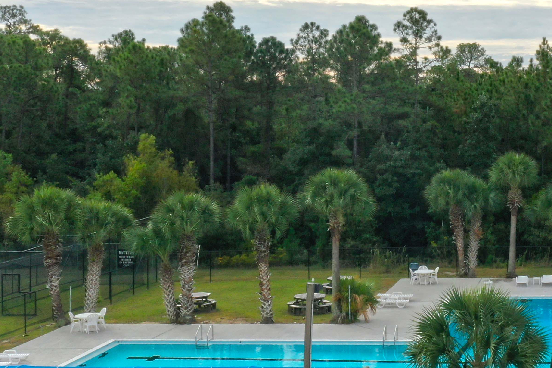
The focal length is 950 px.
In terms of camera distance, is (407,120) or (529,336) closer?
(529,336)

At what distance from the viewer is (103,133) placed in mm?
63709

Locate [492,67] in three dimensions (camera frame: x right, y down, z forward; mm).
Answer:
(15902, -8542, 69027)

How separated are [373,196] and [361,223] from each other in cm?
277

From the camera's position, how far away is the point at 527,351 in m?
15.4

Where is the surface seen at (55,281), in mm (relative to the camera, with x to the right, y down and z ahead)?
(-7927, 3502, 34594)

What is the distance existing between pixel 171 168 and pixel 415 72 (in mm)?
20406

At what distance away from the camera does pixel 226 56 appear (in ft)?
200

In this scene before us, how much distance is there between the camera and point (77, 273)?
1547 inches

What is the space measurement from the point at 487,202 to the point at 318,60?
24398 millimetres

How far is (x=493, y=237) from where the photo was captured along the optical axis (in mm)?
53239

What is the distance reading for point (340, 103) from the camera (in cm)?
5878

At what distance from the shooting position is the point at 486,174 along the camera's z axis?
5701cm

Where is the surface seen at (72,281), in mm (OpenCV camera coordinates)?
(-8179, 3900, 38695)

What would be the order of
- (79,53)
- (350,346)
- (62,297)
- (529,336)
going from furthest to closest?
(79,53) > (62,297) > (350,346) > (529,336)

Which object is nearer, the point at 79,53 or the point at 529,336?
the point at 529,336

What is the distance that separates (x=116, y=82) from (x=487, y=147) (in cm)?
2553

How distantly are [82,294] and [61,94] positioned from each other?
30949 millimetres

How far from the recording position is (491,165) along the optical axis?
181 feet

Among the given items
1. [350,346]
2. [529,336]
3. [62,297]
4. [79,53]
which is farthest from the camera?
[79,53]

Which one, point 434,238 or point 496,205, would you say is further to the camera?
point 434,238

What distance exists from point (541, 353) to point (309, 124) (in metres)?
44.3

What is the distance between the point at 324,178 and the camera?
118 ft
